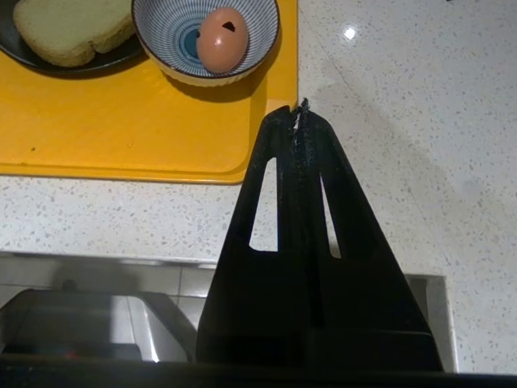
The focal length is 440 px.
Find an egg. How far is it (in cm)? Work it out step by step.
Position in the image: (224, 36)
Edges: (222, 7), (222, 72)
Size in the image = 72 - 7 = 65 px
True size ≈ 5.2 cm
Depth = focal length · true size / size in the image = 440 · 5.2 / 65 = 35.2 cm
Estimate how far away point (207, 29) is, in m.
0.345
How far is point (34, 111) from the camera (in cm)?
37.9
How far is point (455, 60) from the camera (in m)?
0.424
